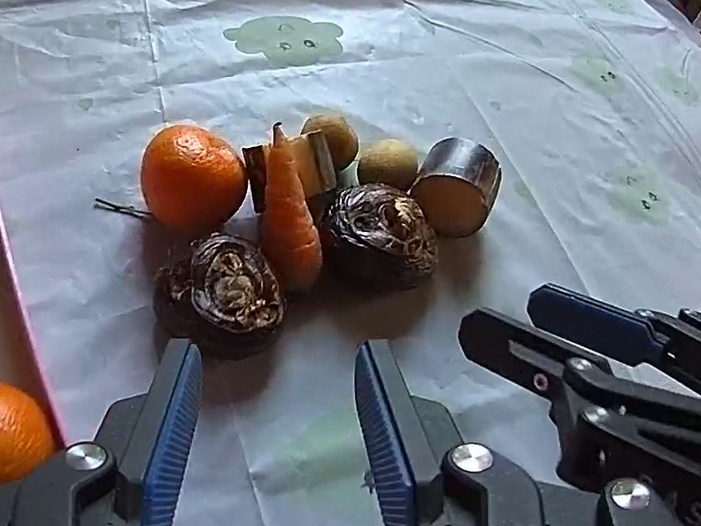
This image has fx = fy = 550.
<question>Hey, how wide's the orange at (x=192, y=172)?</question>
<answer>38 mm</answer>
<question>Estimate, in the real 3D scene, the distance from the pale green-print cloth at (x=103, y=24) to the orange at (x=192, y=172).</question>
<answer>137 mm</answer>
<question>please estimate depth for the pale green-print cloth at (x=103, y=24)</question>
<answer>270 mm</answer>
